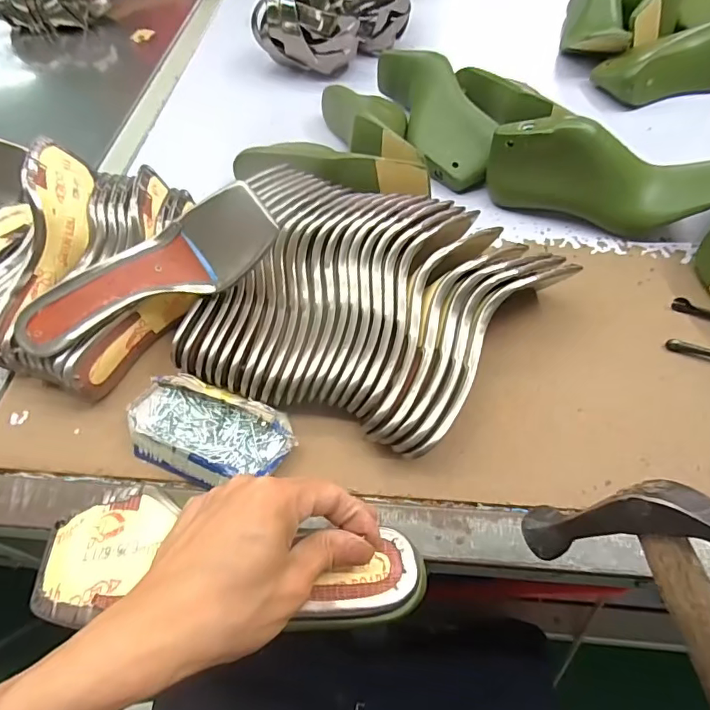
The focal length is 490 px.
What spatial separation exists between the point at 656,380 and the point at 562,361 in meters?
0.07

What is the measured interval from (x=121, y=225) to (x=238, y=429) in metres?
0.23

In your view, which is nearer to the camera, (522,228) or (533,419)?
(533,419)

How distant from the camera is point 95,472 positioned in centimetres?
40.1

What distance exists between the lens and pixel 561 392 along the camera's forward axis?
1.377 feet

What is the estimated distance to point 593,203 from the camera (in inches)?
19.74

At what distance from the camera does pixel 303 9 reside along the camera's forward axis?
66.2 cm

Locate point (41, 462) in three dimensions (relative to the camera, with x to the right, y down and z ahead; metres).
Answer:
(-0.263, 0.090, 0.413)

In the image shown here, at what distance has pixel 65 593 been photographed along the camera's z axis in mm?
281

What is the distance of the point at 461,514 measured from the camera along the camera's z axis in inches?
14.33

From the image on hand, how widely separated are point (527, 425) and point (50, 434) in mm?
405

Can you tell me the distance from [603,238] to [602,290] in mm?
77

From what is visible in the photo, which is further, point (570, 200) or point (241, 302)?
point (570, 200)

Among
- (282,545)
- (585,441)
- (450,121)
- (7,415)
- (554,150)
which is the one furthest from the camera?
(450,121)

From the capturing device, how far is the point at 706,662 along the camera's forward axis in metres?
0.21

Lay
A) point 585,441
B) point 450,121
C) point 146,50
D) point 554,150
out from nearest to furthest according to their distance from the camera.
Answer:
point 585,441 < point 554,150 < point 450,121 < point 146,50

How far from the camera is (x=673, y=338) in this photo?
436 mm

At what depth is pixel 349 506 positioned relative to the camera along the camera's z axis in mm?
272

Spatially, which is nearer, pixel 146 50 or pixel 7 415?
pixel 7 415

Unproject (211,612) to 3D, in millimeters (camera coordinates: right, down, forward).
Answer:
(-60, 108, 206)

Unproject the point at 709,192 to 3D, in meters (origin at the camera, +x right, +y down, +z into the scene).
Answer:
(0.345, -0.159, 0.480)

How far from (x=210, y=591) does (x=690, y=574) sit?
0.21 m

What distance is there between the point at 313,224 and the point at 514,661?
52.7 cm
